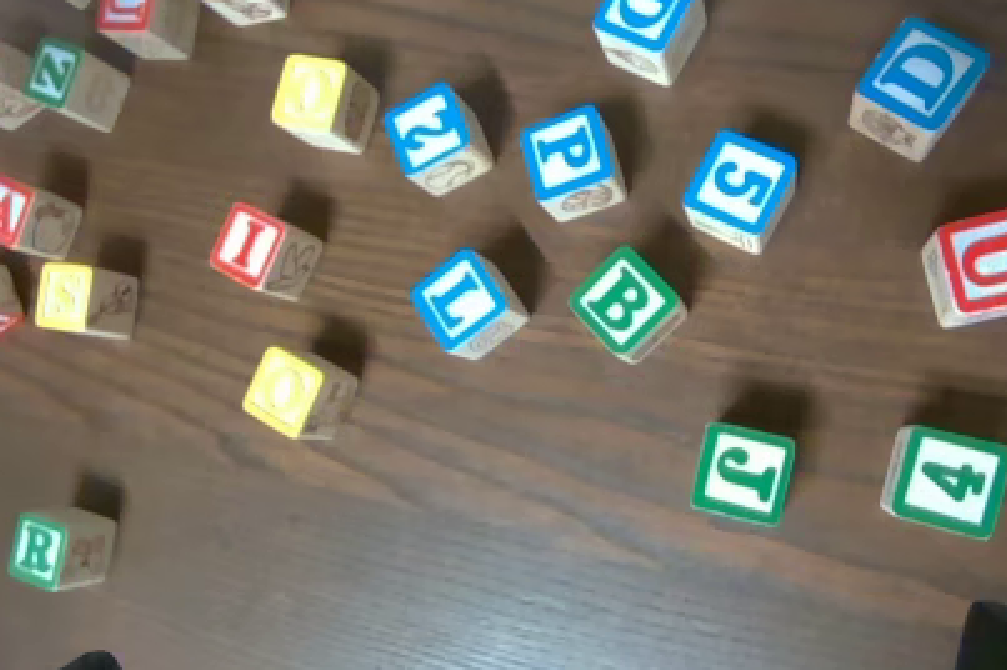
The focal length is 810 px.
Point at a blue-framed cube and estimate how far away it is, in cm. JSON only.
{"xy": [920, 78], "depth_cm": 26.3}
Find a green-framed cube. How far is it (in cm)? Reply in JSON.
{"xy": [750, 456], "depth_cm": 27.4}
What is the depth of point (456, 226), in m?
0.344
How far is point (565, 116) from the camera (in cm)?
30.0
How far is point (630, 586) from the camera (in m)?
0.314
